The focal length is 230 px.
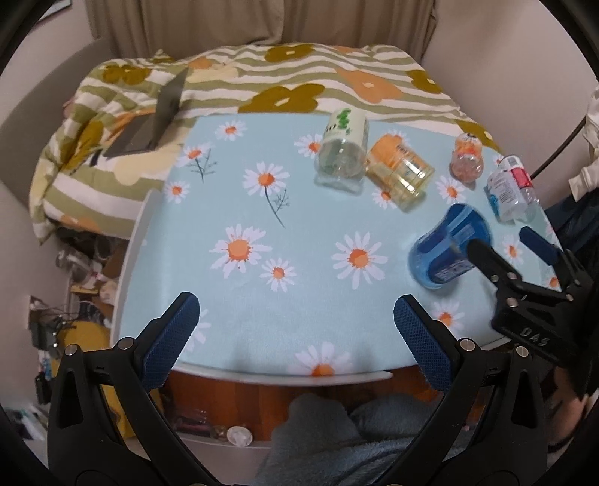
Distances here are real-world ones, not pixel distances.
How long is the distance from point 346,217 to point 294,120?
204mm

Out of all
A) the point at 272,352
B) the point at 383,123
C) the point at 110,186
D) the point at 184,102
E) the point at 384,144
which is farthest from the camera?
the point at 184,102

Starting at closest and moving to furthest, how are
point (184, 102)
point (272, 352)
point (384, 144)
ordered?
point (272, 352)
point (384, 144)
point (184, 102)

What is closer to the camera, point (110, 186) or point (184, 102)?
point (110, 186)

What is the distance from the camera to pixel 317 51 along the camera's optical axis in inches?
34.56

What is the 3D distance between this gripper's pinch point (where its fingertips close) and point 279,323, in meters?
0.103

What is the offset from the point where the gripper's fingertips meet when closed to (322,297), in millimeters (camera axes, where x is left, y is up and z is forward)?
(-25, -35, 98)

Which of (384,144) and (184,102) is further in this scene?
(184,102)

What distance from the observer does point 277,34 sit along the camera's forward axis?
95.4cm

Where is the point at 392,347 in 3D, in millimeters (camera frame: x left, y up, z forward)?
(-97, -121, 201)

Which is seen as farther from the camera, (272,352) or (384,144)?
(384,144)

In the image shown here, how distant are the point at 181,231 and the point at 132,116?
2.767 feet

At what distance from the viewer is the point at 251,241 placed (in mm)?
256

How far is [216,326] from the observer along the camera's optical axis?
0.682 ft

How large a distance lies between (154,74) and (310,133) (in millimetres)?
910

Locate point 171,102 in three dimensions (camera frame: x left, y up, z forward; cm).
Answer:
(42.4, 42.7, 60.7)

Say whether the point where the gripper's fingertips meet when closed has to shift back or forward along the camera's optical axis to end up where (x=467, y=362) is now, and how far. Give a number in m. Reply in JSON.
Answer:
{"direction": "back", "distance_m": 0.077}

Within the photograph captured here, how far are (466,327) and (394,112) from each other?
29.28 inches

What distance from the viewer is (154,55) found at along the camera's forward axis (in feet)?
3.287

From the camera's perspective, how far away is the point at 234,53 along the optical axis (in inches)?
37.46

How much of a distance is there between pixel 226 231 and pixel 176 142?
534 mm

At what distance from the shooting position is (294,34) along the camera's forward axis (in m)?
1.079

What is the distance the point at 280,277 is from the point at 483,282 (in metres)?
0.273

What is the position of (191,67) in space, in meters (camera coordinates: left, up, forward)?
(0.504, 0.764, 0.806)

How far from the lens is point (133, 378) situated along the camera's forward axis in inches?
1.81

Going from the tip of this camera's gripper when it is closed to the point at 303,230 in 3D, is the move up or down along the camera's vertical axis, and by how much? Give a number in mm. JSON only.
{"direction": "up", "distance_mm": 33}

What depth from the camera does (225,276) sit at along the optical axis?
0.235 m
